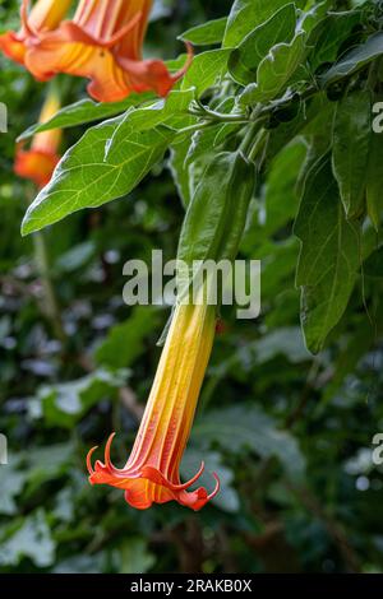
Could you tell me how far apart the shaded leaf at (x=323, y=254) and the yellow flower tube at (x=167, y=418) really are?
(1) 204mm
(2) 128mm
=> 2
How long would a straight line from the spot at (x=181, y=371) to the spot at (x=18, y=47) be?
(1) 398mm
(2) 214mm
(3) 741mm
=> 2
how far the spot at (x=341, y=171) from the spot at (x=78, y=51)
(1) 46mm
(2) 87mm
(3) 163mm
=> 3
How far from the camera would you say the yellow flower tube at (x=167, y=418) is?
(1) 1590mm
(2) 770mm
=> 2
